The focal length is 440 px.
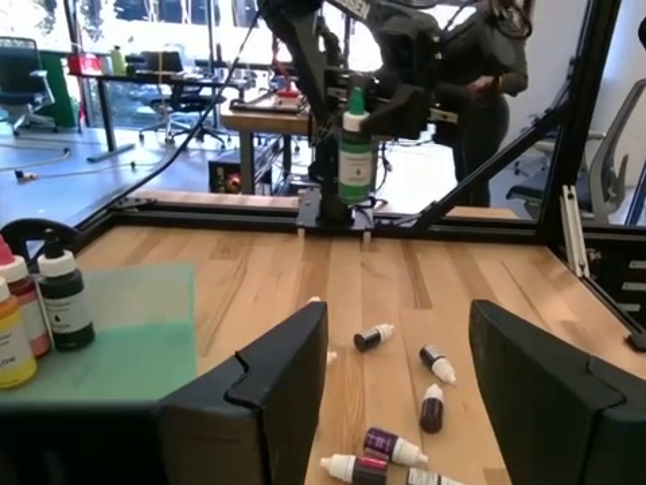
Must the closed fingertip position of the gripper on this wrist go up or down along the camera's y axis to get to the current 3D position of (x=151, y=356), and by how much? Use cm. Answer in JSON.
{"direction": "down", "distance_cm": 9.0}

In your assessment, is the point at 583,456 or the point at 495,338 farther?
the point at 495,338

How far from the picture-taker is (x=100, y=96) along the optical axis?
155.76 inches

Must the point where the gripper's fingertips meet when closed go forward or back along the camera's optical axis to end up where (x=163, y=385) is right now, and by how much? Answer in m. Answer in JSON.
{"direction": "forward", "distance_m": 0.290}

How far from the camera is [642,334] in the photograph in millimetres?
466

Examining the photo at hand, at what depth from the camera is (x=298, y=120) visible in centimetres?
180.2

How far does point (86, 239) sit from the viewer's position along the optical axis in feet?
2.174

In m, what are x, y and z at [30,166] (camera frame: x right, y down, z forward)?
(-2.397, -0.626, 3.791)

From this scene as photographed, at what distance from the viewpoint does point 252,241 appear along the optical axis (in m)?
0.698

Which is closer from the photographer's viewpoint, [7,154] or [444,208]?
[444,208]

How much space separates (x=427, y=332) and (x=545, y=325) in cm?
14.9

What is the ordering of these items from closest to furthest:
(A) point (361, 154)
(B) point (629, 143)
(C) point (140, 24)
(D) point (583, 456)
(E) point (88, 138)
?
(D) point (583, 456) → (A) point (361, 154) → (B) point (629, 143) → (C) point (140, 24) → (E) point (88, 138)

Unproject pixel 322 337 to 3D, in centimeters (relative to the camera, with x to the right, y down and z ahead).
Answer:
(0.0, 2.0, 9.4)

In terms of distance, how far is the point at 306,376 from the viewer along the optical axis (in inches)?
3.22

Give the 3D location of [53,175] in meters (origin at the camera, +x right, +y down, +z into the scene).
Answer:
(-2.126, -0.528, 3.635)

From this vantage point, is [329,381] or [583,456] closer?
[583,456]

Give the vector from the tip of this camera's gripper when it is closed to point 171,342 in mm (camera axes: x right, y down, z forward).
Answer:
(-172, 82, 347)

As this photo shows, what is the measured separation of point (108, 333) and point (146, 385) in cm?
10.1

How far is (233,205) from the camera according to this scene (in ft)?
2.611

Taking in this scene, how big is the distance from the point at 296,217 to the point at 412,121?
339 mm

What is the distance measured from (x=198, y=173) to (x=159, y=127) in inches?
40.97

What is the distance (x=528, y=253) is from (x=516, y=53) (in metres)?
0.332

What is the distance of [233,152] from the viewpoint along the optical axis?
105.52 inches

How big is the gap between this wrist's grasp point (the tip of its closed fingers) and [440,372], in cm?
33.1

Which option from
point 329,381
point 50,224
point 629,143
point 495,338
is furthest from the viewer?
point 629,143

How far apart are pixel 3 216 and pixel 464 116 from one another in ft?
10.501

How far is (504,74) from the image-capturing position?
0.475 m
